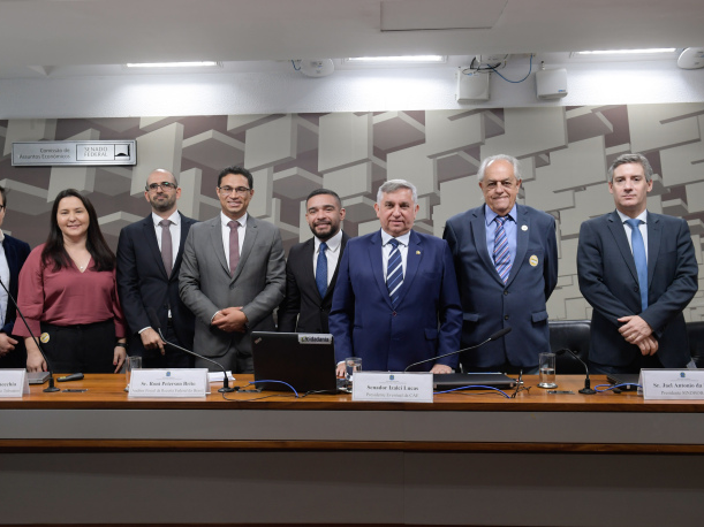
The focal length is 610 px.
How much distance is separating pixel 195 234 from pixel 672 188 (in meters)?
3.21

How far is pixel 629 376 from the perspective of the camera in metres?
2.18

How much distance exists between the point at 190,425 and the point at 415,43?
251 cm

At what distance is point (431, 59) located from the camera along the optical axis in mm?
4229

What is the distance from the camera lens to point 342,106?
429cm

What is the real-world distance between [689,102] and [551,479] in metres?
3.42

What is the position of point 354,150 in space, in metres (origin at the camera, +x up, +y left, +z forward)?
(0.80, -0.02, 4.26)

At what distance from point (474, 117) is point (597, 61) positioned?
3.04 feet

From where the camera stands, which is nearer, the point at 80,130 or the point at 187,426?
the point at 187,426

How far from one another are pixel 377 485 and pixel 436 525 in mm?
217

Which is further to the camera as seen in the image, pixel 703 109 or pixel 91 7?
pixel 703 109

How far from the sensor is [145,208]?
424 centimetres

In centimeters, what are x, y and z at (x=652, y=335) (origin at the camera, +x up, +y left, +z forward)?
(-30, -127, 260)

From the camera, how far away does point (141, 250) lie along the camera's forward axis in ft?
10.5

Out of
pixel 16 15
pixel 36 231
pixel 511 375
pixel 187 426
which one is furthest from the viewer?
pixel 36 231

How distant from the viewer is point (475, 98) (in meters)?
4.18

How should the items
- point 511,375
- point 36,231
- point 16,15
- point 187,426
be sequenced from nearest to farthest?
point 187,426
point 511,375
point 16,15
point 36,231

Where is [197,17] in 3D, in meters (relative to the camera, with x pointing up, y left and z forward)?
(1.24, 0.78, 3.04)

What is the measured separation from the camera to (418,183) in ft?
13.9

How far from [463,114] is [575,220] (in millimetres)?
1061

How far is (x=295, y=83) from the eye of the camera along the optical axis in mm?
4305

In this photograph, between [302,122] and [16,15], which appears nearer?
[16,15]

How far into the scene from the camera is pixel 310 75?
4.26 meters
